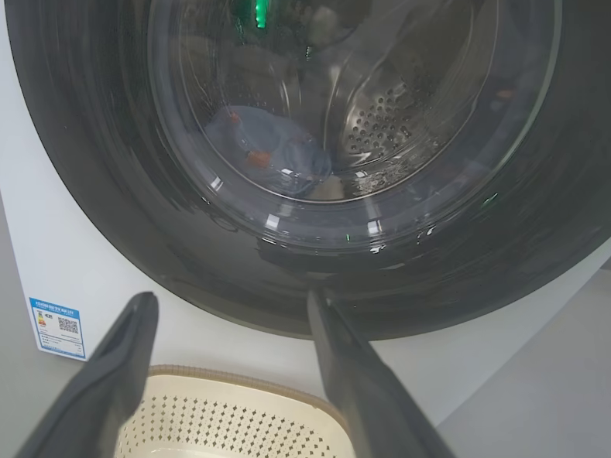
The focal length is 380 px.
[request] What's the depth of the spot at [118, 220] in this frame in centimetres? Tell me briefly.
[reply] Approximately 29.6 centimeters.
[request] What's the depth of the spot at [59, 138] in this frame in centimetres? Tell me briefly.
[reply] Approximately 25.3 centimeters.
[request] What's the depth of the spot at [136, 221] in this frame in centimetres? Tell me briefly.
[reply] Approximately 30.1 centimeters.
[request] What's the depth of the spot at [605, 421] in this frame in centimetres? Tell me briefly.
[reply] Approximately 74.7 centimeters.
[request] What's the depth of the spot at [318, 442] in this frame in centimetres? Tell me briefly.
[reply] Approximately 40.5 centimeters.
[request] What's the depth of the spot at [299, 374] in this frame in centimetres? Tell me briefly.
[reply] Approximately 47.1 centimeters.
